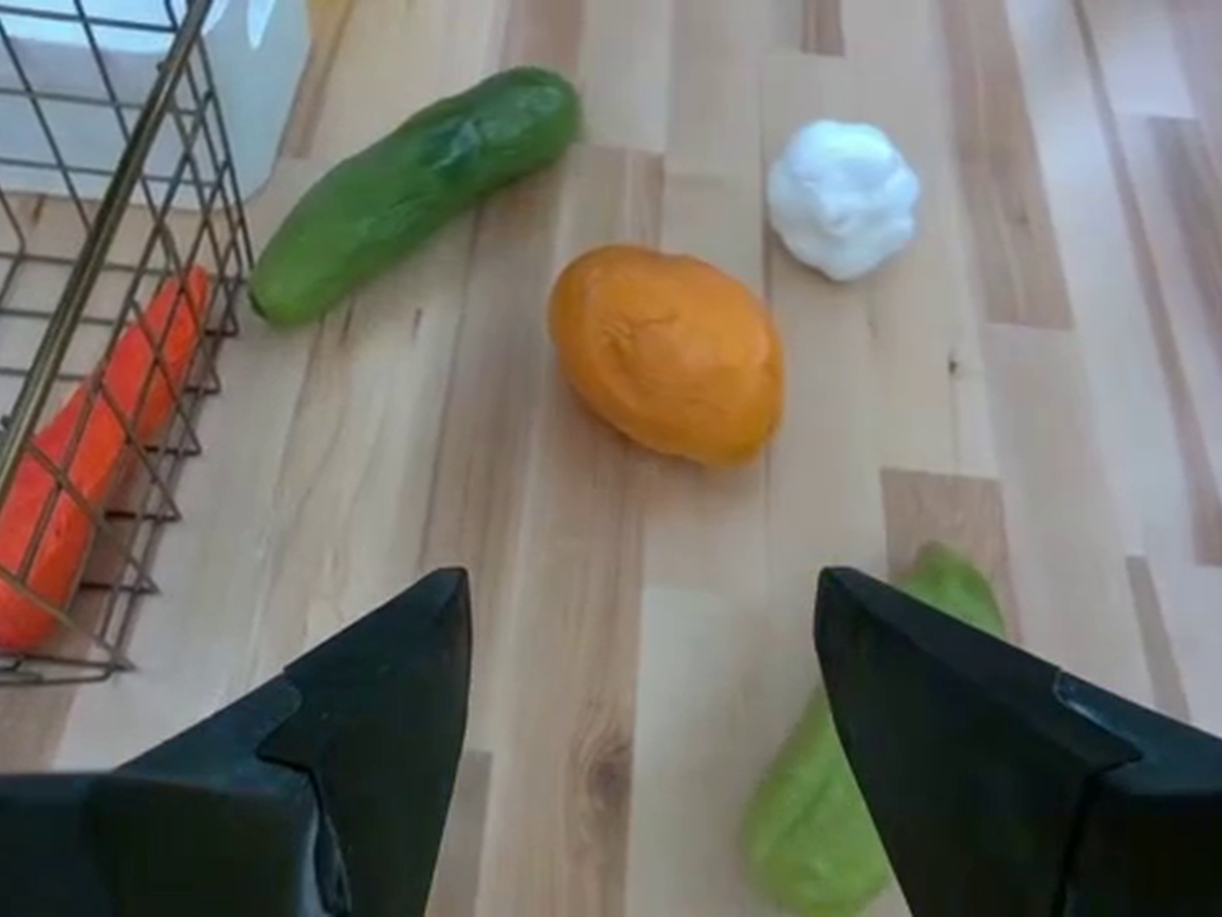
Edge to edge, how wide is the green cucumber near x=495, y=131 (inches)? 1.5 inches
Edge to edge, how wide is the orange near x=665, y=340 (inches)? 3.1 inches
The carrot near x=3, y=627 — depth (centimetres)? 23.9 centimetres
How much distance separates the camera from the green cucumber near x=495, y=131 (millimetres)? 324 millimetres
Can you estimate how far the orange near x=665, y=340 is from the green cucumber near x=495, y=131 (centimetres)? 12.9 centimetres
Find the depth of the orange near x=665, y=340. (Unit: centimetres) 25.7 centimetres
